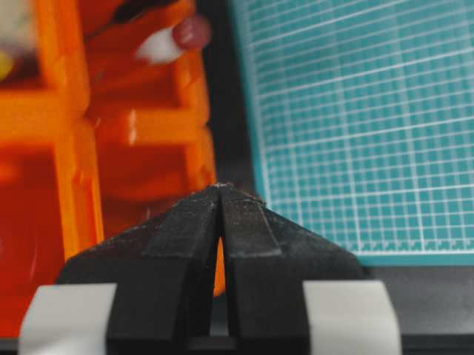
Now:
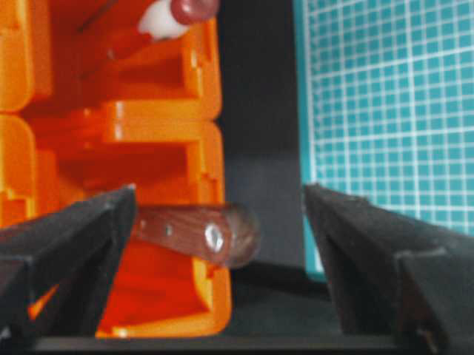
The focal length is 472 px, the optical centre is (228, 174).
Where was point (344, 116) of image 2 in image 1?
[288, 126]
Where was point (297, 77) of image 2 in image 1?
[246, 95]
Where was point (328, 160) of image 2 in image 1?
[277, 163]
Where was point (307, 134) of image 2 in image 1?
[258, 143]
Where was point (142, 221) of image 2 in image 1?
[148, 209]
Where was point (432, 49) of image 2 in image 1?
[356, 70]
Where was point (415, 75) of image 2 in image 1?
[344, 90]
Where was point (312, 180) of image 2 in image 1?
[265, 182]
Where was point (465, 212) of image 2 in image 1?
[390, 195]
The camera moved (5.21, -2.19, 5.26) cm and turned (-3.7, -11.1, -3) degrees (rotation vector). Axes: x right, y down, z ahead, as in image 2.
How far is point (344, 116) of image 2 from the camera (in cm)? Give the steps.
Match in image 1: (288, 126)
Lens distortion: small
With the camera's turn undone = (288, 126) rotated by (3.7, 11.1, 3) degrees = (389, 98)
Disparity in x = 389 - 344 = 45 px
Pixels from centre = 389 - 228 = 161 px
Depth = (focal length * move right - pixels from centre * move ahead) / disparity = (472 * 5.21 - 161 * 5.26) / 45 = (2459.12 - 846.86) / 45 = 1612.26 / 45 = 35.8 cm
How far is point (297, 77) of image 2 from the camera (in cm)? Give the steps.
Match in image 1: (246, 95)
Lens distortion: small
With the camera's turn undone = (246, 95) rotated by (3.7, 11.1, 3) degrees = (345, 64)
Disparity in x = 345 - 297 = 48 px
Pixels from centre = 345 - 228 = 117 px
Depth = (focal length * move right - pixels from centre * move ahead) / disparity = (472 * 5.21 - 117 * 5.26) / 48 = (2459.12 - 615.42) / 48 = 1843.7 / 48 = 38.4 cm
